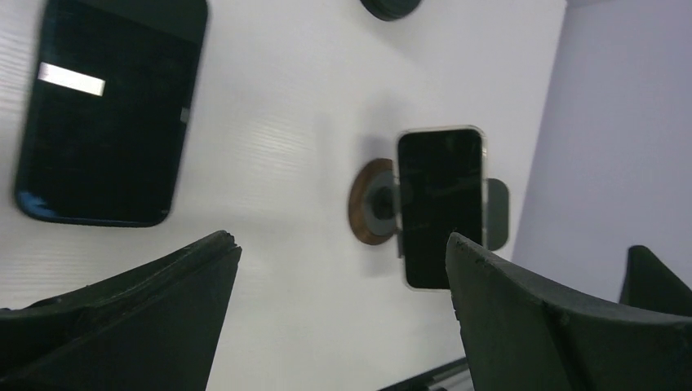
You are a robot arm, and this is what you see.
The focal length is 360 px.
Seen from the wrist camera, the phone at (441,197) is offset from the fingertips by 8.0 cm right.
